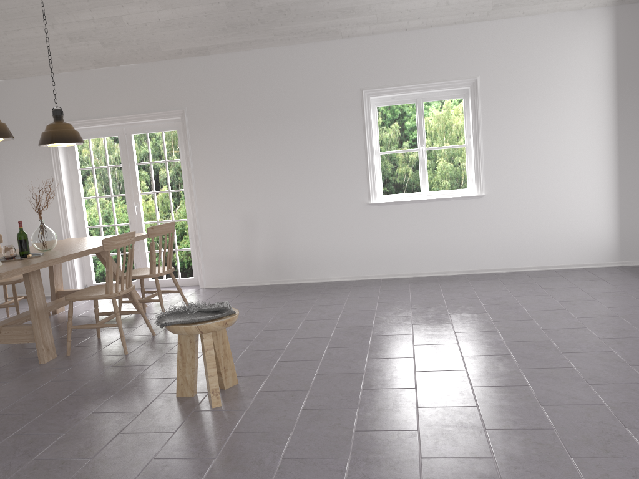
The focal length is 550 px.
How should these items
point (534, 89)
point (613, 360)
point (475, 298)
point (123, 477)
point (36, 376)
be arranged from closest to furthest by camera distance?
point (123, 477), point (613, 360), point (36, 376), point (475, 298), point (534, 89)

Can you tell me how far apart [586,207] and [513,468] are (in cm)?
429

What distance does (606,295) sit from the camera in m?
4.72

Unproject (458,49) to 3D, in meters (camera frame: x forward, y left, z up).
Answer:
(5.78, -1.46, 1.98)

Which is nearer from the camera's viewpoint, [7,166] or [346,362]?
[346,362]

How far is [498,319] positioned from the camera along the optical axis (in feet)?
14.1

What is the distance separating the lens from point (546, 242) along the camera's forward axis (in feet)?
19.4

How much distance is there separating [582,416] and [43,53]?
6.32m

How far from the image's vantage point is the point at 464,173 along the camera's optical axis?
6.14m

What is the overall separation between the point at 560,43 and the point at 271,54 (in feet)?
9.88

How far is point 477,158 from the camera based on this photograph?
592cm

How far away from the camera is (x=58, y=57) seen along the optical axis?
6228 millimetres

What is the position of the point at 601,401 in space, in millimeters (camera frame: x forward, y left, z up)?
(2748, -1402, -804)

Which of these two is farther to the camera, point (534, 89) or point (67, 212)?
point (67, 212)

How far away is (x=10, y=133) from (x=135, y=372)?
220 cm

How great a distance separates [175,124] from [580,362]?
199 inches

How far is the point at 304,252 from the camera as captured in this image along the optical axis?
6.31 metres

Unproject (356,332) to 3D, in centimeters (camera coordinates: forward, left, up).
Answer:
(426, -29, -71)

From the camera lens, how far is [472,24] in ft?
18.8

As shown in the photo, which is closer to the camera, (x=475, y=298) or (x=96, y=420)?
(x=96, y=420)

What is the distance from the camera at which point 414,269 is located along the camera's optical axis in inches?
242

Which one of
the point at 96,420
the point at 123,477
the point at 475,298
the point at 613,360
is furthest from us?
the point at 475,298

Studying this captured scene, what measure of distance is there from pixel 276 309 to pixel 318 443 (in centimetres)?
270
